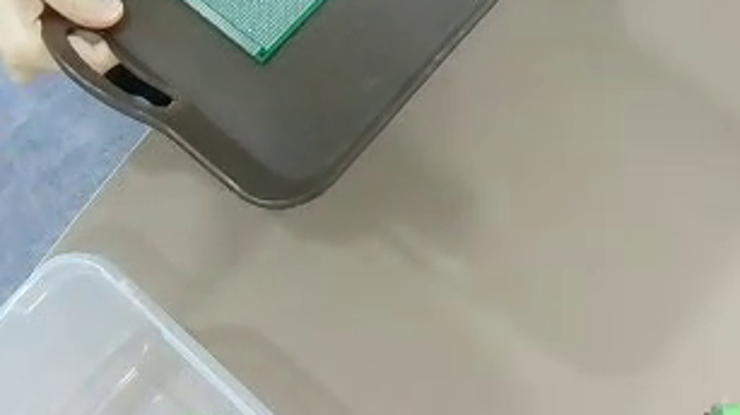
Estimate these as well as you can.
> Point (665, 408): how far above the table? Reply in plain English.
Relative to the table, the height of point (665, 408) is 0.0 centimeters.
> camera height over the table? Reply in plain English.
The camera is 54.8 centimeters above the table.
